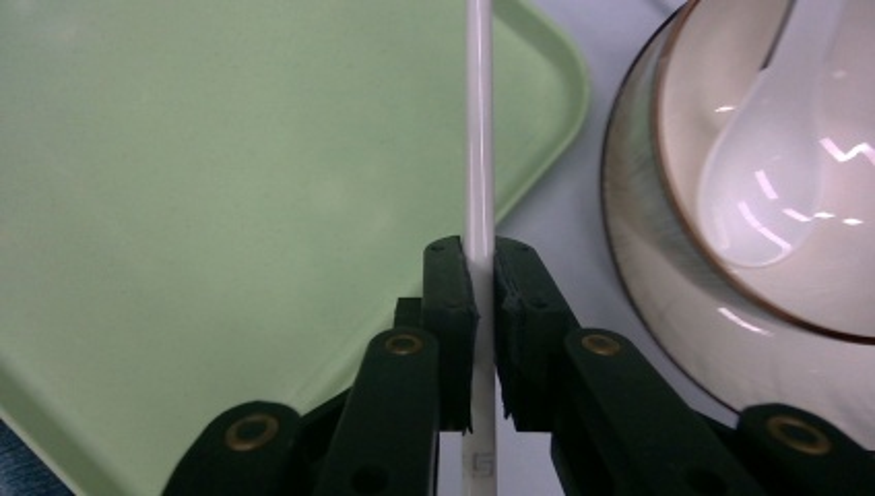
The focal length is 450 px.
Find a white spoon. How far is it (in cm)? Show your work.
Location: (764, 164)
Edges: (749, 264), (782, 29)
Apparent size = sqrt((782 - 749)^2 + (264 - 29)^2) = 237 px
Physical size: about 7.8 cm
Depth = focal length * physical size / apparent size = 450 * 7.8 / 237 = 14.8 cm
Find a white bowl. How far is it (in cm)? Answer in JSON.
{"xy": [727, 317], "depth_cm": 17.8}
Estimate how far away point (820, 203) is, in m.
0.167
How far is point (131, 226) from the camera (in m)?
0.193
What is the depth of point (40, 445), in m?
0.180
